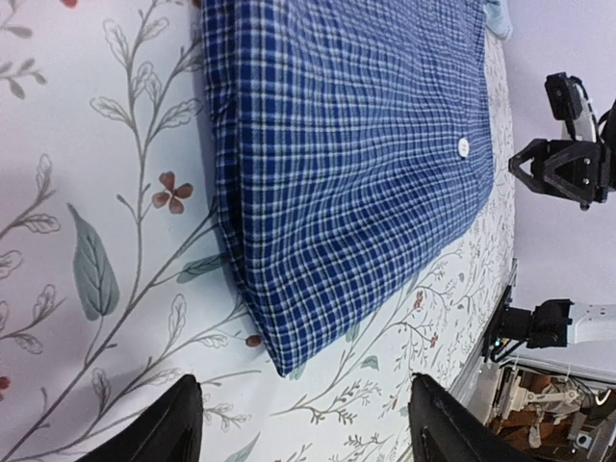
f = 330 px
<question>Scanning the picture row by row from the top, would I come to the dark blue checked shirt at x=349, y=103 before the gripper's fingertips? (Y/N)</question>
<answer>Y.</answer>
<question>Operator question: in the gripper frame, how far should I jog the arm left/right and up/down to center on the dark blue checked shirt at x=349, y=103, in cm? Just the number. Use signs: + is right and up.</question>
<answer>(1.7, 7.8)</answer>
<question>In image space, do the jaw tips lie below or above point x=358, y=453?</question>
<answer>Above.</answer>
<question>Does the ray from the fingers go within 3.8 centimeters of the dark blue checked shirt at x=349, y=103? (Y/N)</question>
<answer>N.</answer>
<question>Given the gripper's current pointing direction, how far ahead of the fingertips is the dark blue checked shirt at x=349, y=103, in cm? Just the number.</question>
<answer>6.8</answer>
